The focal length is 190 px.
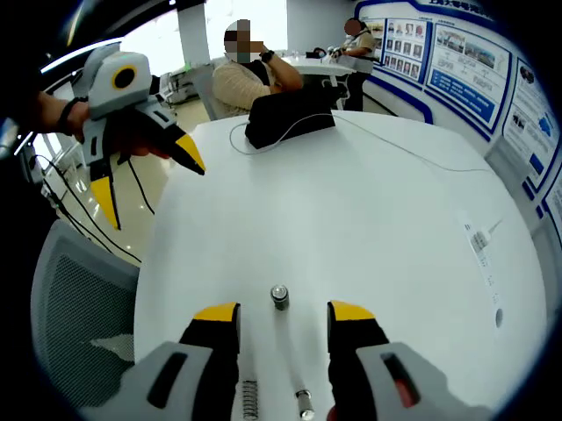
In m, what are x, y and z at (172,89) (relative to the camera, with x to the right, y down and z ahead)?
(-2.499, -2.861, 2.798)

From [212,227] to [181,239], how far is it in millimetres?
54

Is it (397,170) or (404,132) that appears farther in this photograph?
(404,132)

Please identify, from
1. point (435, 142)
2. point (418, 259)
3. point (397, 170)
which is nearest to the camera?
point (418, 259)

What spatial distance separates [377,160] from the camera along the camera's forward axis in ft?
1.135

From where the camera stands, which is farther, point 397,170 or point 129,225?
point 129,225

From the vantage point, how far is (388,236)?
23.8 cm

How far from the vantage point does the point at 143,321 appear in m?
0.165

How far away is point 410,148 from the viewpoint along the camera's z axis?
386 millimetres

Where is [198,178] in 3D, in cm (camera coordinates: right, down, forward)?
(-16.6, -7.5, 32.5)

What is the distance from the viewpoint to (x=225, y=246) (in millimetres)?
238

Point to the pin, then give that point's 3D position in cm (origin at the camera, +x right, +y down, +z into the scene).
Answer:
(278, 296), at (-0.5, 6.6, 14.3)

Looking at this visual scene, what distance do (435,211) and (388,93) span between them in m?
3.226

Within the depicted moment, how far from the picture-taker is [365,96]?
291.5 cm

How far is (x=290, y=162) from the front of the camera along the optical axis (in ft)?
1.115

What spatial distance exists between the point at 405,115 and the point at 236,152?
2.933 m

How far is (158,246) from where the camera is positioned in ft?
0.775

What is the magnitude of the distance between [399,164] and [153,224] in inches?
19.92
